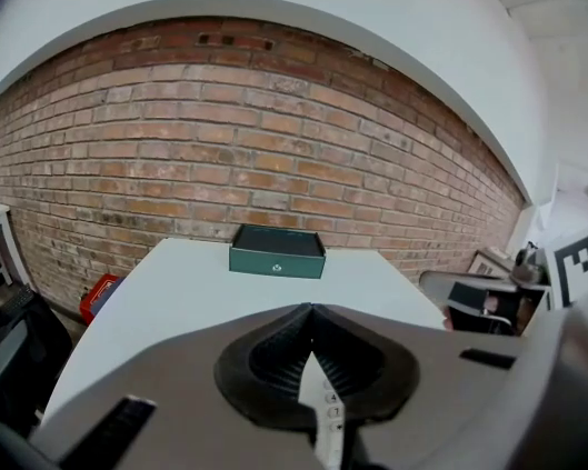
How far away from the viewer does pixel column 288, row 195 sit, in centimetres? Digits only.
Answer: 51.6
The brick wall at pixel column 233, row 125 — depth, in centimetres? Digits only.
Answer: 40.5
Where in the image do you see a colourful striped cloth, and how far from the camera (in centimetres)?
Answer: not in view
